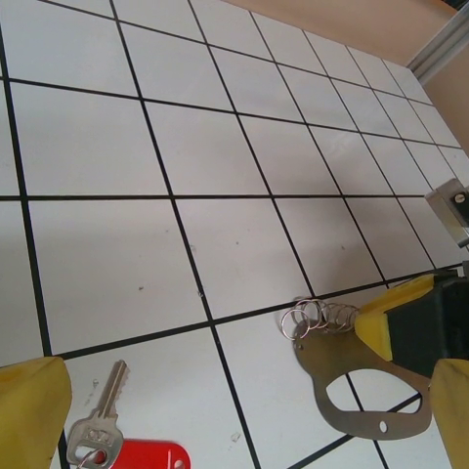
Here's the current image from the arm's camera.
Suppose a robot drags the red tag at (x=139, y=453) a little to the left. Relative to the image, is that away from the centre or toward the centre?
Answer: away from the centre
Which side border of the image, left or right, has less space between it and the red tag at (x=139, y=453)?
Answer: left
